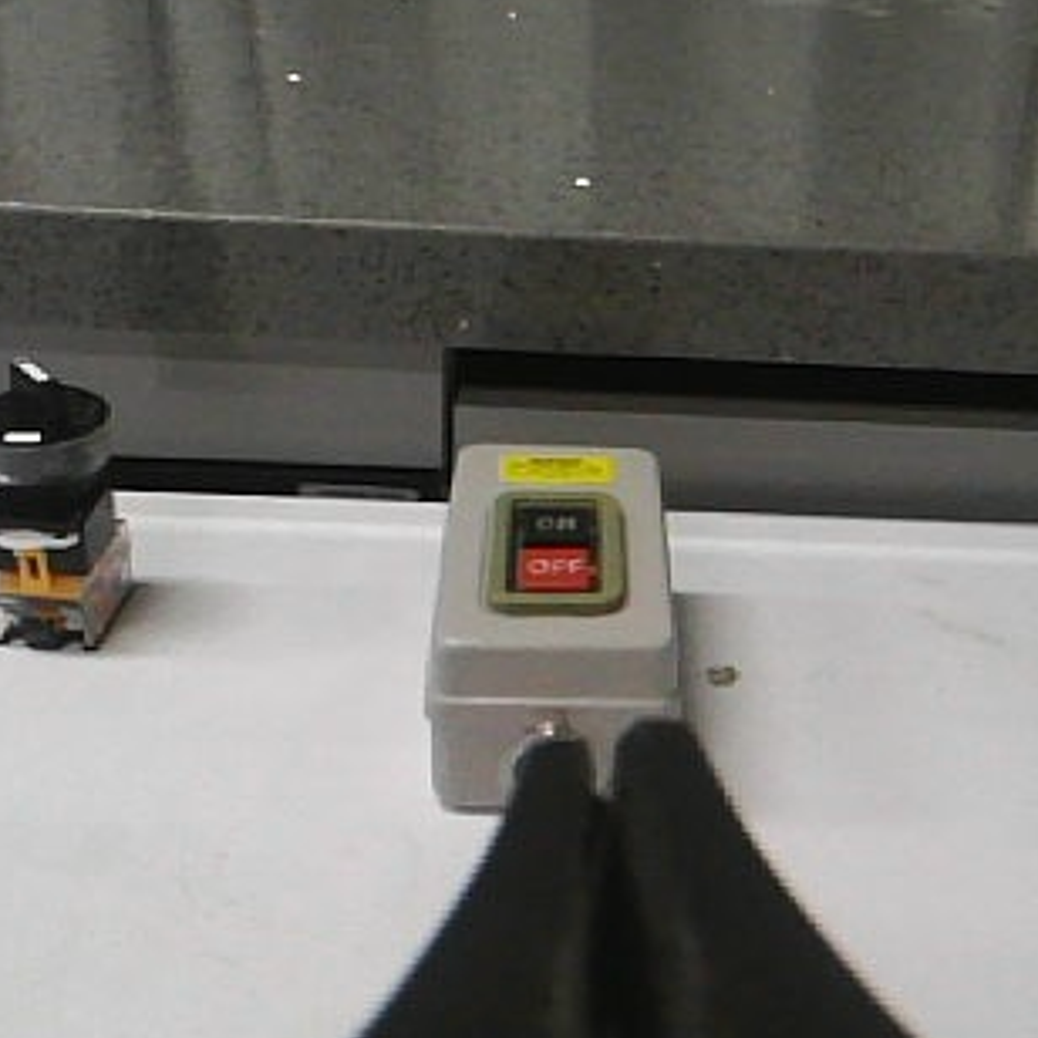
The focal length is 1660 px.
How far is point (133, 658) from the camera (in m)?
0.452
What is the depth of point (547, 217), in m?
0.511
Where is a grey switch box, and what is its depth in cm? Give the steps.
Position in the image: (557, 598)
Opposite edges: (436, 626), (672, 626)
Size in pixels = 672 - 436 = 236 px
Real size ≈ 5.5 cm
Depth = focal length × real size / size in pixels = 1660 × 5.5 / 236 = 38.7 cm
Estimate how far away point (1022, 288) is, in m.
0.497
